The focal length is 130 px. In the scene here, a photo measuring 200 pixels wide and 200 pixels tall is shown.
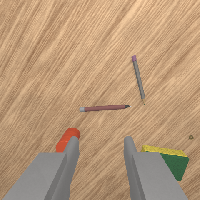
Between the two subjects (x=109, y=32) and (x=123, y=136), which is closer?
(x=109, y=32)

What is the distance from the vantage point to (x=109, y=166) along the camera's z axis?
1.187 ft

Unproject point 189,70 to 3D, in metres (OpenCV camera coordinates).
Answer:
(0.206, -0.068, 0.281)

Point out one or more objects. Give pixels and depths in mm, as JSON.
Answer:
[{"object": "pencil", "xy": [138, 78], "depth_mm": 285}, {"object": "nut", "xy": [191, 138], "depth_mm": 322}, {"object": "marker", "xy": [103, 107], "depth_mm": 306}, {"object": "sponge", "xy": [171, 159], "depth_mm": 307}, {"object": "cylinder", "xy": [66, 138], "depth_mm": 285}]

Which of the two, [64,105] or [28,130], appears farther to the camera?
[28,130]

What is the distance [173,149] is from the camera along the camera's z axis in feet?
1.100

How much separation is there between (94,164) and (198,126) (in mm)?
299

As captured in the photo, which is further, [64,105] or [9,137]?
[9,137]

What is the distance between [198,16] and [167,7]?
0.224 feet

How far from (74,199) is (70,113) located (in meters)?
0.287

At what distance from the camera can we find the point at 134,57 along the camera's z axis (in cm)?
27.3

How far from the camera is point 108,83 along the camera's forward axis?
301mm

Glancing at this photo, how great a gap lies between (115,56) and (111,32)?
0.167 ft

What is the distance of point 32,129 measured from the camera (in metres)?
0.346

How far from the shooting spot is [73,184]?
1.268 ft

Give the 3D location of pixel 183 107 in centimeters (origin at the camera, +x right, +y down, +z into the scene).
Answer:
(20.9, 1.8, 30.4)

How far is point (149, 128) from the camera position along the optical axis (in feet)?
1.063

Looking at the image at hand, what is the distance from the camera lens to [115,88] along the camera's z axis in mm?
303
